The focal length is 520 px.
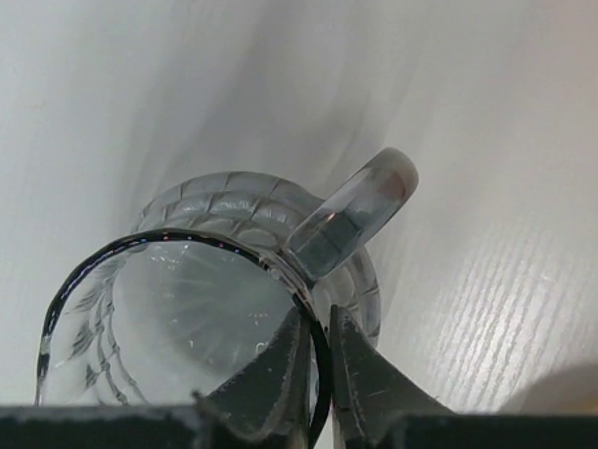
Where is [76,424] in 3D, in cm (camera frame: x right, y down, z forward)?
(-1.4, 1.3, 3.3)

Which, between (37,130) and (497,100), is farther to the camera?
(37,130)

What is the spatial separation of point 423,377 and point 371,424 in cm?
15.9

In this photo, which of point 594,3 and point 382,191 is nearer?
point 382,191

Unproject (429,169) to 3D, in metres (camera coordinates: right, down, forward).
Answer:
(0.053, -0.022, 0.210)

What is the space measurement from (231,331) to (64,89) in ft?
0.41

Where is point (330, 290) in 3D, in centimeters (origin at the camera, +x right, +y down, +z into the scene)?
(1.0, 2.1, 16.4)

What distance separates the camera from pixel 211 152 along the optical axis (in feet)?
0.73

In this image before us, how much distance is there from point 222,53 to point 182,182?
5.5 cm

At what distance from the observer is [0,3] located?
230mm

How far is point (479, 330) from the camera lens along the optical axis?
211 mm

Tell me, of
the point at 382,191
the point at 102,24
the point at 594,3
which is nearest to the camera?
the point at 382,191

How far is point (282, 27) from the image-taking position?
21.5 centimetres

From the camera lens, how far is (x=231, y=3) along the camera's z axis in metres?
0.22

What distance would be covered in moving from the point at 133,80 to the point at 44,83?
0.130 feet

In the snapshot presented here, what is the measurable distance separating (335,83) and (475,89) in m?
0.06

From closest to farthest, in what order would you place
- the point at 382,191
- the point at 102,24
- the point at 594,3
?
the point at 382,191
the point at 594,3
the point at 102,24

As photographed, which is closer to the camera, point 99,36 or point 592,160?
point 592,160

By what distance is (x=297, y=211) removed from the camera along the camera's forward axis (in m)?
0.18

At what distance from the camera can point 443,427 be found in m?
0.03

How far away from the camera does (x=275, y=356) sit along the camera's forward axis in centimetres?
10.3

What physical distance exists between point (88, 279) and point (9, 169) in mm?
116

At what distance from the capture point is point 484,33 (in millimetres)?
205
